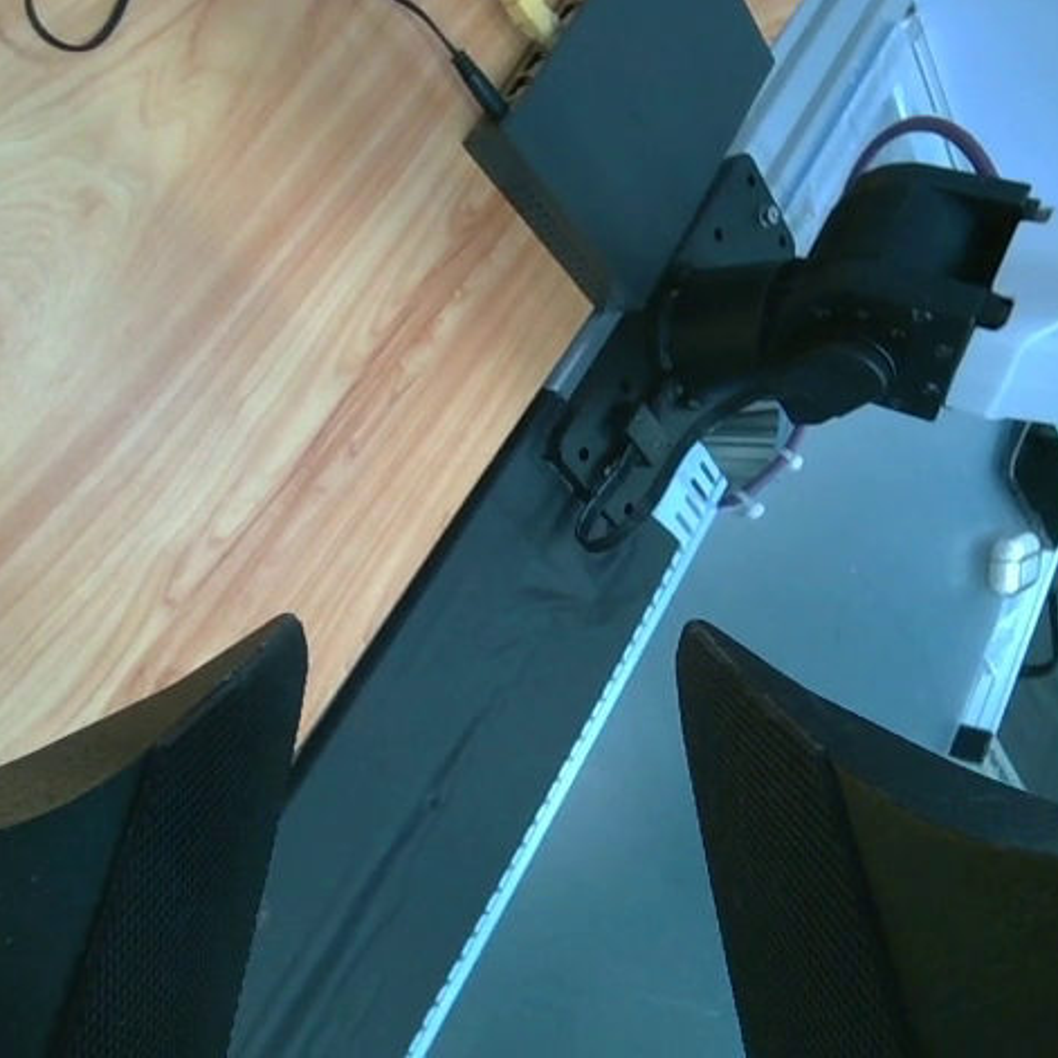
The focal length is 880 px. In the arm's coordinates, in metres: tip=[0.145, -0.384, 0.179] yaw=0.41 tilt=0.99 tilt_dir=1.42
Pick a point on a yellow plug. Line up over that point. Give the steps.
Yellow plug: pixel (542, 23)
Going straight down, the gripper lands at: (156, 556)
Gap right in the image: about 0.146 m
Gap up in the image: about 0.203 m
Image right, in the arm's axes = (cos(yaw), sin(yaw)) = (cos(0.41), sin(0.41)) = (0.917, 0.399)
Image up, in the arm's axes = (-sin(yaw), cos(yaw)) = (-0.399, 0.917)
Move = gap right * image right + gap up * image up = 0.146 * (0.917, 0.399) + 0.203 * (-0.399, 0.917) = (0.053, 0.244) m
New position = tip + move = (0.145, -0.384) + (0.053, 0.244) = (0.198, -0.140) m
Distance to move = sqrt(0.053^2 + 0.244^2) = 0.250 m
Already lined up (within 0.02 m)? 0.250 >= 0.02, so no
